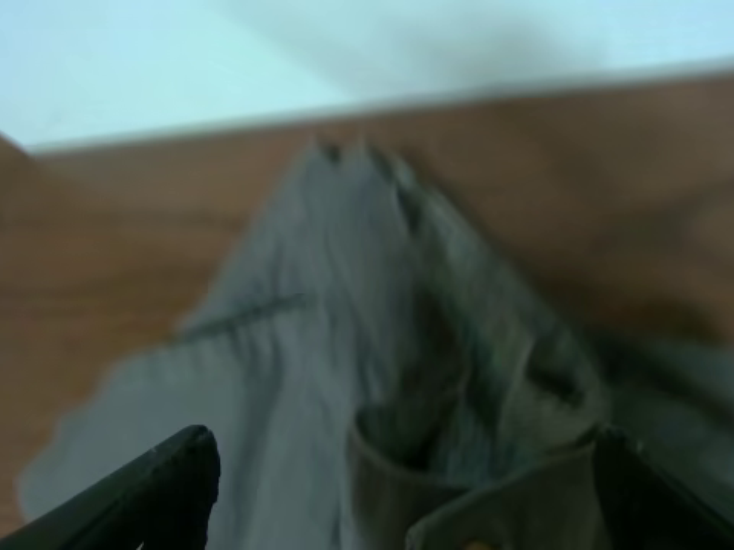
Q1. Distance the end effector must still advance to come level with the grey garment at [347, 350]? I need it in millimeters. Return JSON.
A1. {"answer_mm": 149}

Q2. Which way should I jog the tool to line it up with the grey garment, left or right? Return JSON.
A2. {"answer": "left"}

